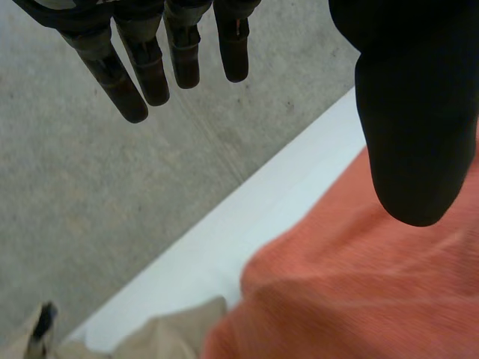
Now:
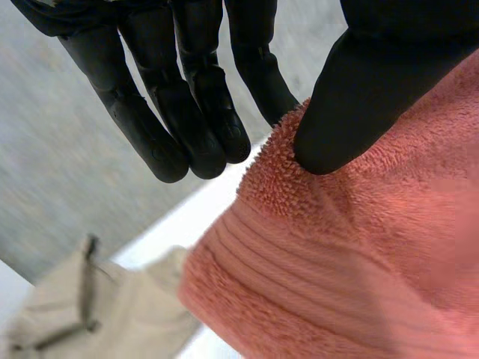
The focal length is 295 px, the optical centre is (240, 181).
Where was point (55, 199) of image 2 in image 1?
[4, 258]
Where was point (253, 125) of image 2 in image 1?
[245, 154]
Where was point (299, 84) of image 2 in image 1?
[293, 107]
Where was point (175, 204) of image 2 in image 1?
[159, 251]
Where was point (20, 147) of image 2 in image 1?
out of view
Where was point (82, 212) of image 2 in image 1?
[42, 271]
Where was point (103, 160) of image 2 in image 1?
[68, 205]
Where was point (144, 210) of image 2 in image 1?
[121, 262]
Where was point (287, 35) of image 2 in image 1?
[276, 55]
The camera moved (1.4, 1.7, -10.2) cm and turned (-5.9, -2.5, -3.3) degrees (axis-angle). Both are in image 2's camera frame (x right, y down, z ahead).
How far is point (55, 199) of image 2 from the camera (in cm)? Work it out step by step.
Same point in image 1: (4, 258)
Lens distortion: small
With the camera's turn undone = (4, 258) rotated by (5.9, 2.5, 3.3) degrees = (26, 212)
Shift in x = 26 - 55 = -29 px
Pixels from centre = 26 - 240 = -214 px
Depth = (focal length * move right - pixels from centre * move ahead) / shift = (295 * 1.4 - (-214) * (-10.2)) / (-29) = (413 - 2182.8) / (-29) = -1769.8 / (-29) = 61.0 cm
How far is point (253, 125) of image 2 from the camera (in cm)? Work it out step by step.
Same point in image 1: (245, 154)
Lens distortion: small
With the camera's turn undone = (245, 154) rotated by (5.9, 2.5, 3.3) degrees = (261, 124)
Shift in x = 261 - 253 = 8 px, too small to triangulate
Depth by eye: about 78.2 cm
